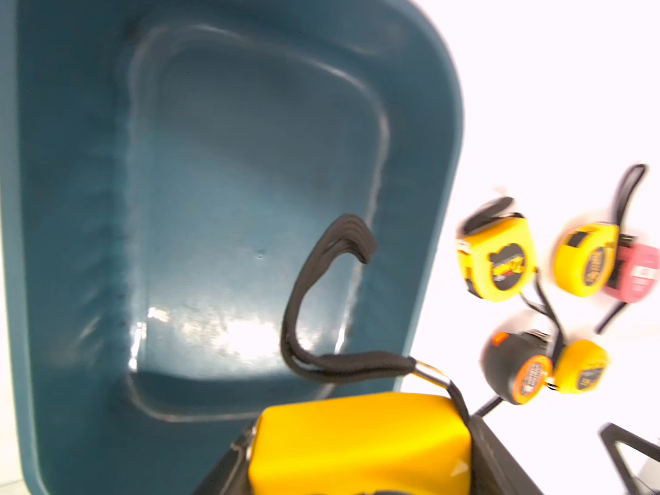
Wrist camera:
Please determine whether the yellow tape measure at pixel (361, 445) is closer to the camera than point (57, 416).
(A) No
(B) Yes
B
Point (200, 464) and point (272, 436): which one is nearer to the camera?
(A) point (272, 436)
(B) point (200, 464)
A
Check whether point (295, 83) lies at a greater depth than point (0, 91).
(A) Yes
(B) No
A
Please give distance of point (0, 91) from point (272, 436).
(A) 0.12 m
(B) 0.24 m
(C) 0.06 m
A
